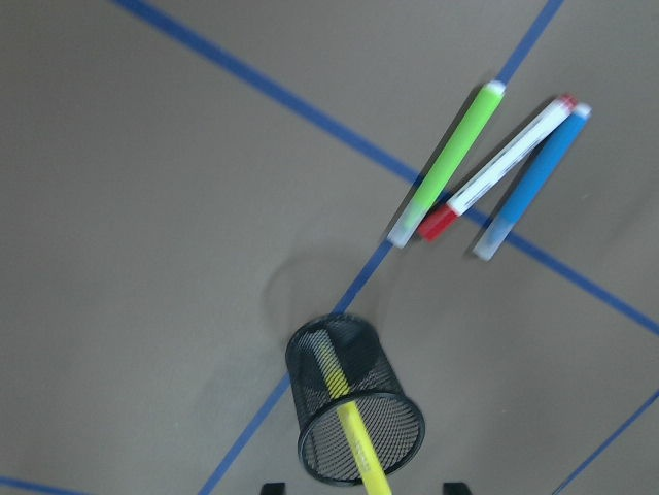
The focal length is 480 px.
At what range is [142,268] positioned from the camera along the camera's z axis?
340mm

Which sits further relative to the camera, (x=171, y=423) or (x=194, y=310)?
(x=171, y=423)

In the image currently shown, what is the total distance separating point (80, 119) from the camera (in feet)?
0.945

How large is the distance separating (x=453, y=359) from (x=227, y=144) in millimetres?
280

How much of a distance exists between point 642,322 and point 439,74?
336mm

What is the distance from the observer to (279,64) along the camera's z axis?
29.7 cm

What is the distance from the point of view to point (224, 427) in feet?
1.384

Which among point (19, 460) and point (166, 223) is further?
point (19, 460)

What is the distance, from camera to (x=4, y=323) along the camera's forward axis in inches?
13.26

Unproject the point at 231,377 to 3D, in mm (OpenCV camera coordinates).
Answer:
(-82, 107, 399)

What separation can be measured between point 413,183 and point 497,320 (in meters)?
0.163

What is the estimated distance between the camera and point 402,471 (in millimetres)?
499

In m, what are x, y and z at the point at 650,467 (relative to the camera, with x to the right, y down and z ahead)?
(0.401, 0.273, 0.594)

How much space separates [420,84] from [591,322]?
29.4 centimetres

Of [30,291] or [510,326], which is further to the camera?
[510,326]

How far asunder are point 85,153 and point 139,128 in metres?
0.037

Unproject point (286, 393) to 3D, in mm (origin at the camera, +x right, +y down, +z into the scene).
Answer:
(-38, 126, 419)

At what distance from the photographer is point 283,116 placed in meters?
0.311

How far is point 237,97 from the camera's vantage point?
30.1cm

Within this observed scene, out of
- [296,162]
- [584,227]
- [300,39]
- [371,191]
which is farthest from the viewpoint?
[584,227]

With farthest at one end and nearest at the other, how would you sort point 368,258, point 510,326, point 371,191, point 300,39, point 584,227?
point 510,326 → point 584,227 → point 368,258 → point 371,191 → point 300,39

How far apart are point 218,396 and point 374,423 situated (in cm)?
13.3

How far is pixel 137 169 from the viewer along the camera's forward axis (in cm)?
30.8
